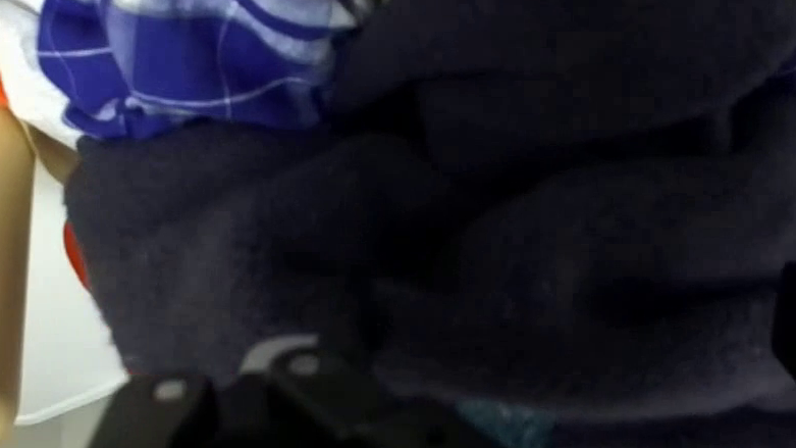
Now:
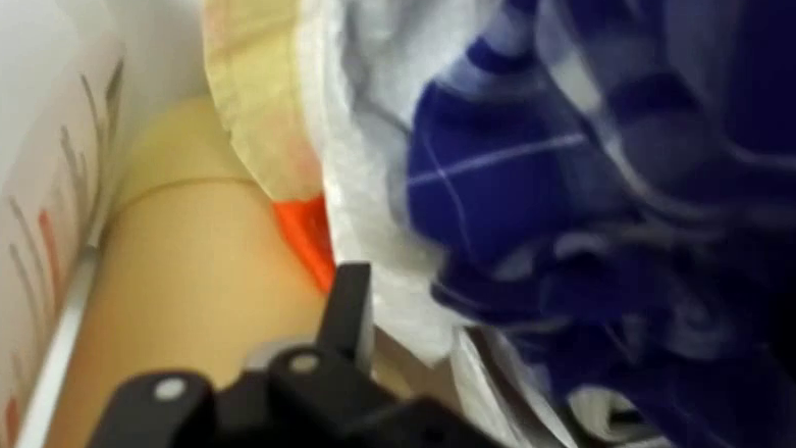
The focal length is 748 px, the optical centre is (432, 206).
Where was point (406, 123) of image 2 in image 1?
[35, 9]
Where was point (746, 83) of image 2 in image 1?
[203, 39]
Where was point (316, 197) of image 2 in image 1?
out of view
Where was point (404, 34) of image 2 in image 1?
out of view
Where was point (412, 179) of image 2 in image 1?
[39, 52]
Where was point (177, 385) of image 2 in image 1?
on the gripper
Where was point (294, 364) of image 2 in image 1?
on the gripper
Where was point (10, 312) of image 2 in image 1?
out of view
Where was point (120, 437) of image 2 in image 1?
on the gripper
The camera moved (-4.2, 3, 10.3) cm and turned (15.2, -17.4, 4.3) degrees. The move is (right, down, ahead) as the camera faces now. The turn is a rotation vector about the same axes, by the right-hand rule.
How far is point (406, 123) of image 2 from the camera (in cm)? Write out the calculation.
Same point in image 1: (35, 9)
Lens distortion: small
With the camera's turn undone = (35, 9) rotated by (-15.2, 17.4, -4.3) degrees = (295, 241)
Parallax in y = 241 - 123 = 118 px
Pixels from centre = 241 - 206 = 35 px
Depth = (focal length * move down - pixels from centre * move ahead) / parallax = (748 * 3 - 35 * 10.3) / 118 = (2244 - 360.5) / 118 = 1883.5 / 118 = 16.0 cm
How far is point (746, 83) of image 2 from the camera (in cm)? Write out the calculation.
Same point in image 1: (203, 39)
Lens distortion: small
With the camera's turn undone = (203, 39) rotated by (-15.2, 17.4, -4.3) degrees = (436, 252)
Parallax in x = 436 - 746 = -310 px
Pixels from centre = 436 - 432 = 4 px
Depth = (focal length * move right - pixels from centre * move ahead) / parallax = (748 * (-4.2) - 4 * 10.3) / (-310) = (-3141.6 - 41.2) / (-310) = -3182.8 / (-310) = 10.3 cm
